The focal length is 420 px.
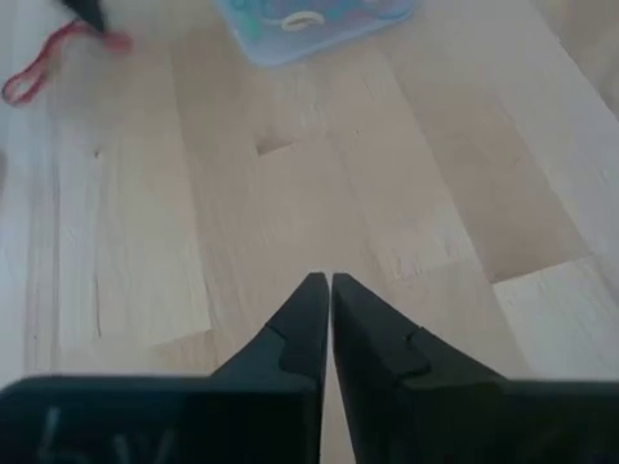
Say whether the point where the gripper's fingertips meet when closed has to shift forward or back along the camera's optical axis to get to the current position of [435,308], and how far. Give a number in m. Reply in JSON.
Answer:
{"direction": "forward", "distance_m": 0.097}

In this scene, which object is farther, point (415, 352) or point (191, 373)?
point (191, 373)

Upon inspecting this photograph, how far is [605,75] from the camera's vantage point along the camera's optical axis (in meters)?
0.24

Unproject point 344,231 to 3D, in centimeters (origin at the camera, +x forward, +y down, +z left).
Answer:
(23.0, 0.0, -1.9)

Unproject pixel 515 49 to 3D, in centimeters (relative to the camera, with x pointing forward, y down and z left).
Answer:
(25.5, -10.9, -12.2)

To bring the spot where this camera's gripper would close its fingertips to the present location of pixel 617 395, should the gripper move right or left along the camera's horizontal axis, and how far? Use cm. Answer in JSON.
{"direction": "right", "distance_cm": 2.1}

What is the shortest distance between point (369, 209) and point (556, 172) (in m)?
0.10

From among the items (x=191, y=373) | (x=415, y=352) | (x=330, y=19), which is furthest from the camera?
(x=330, y=19)

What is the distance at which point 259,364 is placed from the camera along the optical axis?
2.45 inches

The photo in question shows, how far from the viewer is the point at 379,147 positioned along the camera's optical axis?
0.25m

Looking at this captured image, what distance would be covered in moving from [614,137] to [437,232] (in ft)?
0.34

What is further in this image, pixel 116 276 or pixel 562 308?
pixel 116 276

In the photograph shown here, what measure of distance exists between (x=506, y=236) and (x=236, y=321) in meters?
0.14

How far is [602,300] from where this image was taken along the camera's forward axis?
19.5cm

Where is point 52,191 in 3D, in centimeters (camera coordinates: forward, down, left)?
(27.9, -2.8, 17.8)

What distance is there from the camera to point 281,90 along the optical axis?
27.5cm

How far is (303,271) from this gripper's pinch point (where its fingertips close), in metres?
0.12

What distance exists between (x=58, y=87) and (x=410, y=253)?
297 mm

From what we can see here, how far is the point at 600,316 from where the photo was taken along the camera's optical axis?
0.19 m

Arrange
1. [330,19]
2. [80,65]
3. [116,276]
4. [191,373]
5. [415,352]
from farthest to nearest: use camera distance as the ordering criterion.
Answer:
[80,65], [330,19], [116,276], [191,373], [415,352]

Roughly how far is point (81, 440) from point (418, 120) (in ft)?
0.80

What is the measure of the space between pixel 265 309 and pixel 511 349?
0.12 metres

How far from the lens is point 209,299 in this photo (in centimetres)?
22.8

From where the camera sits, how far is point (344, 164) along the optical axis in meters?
0.25

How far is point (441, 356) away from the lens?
0.07 m

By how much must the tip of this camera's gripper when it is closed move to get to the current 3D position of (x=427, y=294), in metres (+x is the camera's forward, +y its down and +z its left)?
(0.100, 0.013, -0.053)

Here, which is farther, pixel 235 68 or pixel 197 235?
pixel 235 68
